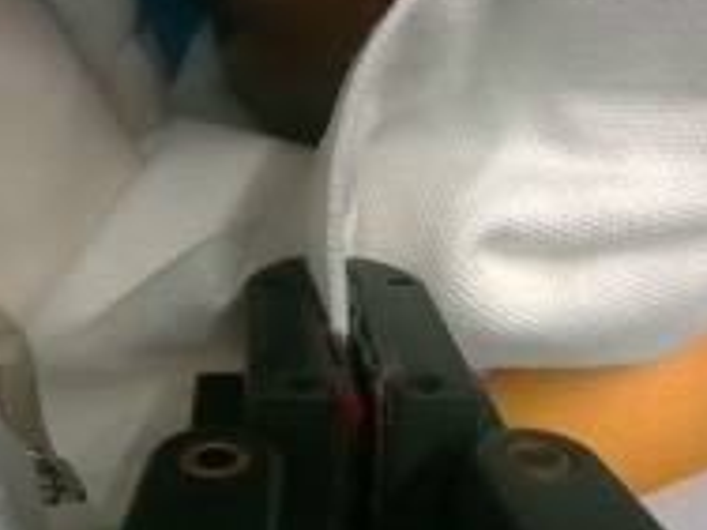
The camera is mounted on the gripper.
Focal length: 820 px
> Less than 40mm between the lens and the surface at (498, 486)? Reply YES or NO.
NO.
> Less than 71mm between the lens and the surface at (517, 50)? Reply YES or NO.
NO.
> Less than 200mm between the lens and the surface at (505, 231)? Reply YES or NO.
YES.
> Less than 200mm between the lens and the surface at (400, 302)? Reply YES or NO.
YES.
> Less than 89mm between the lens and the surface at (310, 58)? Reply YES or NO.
NO.
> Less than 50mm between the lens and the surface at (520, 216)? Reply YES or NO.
NO.
